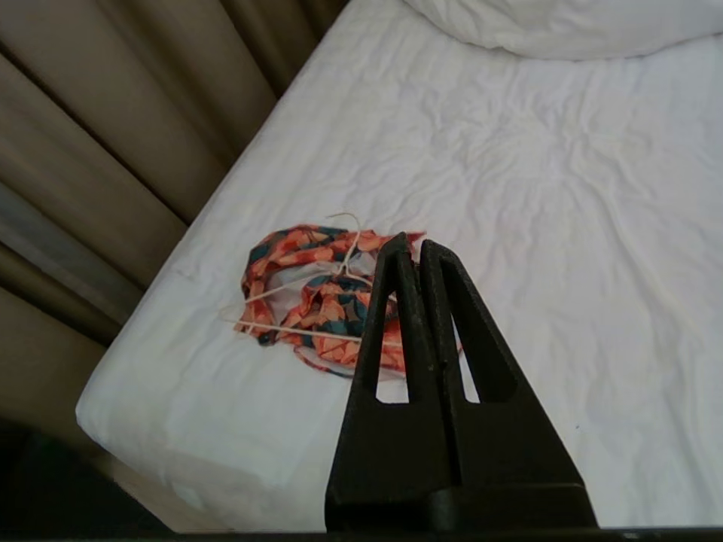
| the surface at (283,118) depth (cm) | 118.5 |
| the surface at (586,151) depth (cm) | 86.6 |
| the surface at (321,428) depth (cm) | 72.9 |
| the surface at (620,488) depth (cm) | 57.2 |
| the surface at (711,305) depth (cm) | 64.6 |
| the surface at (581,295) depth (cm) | 71.7 |
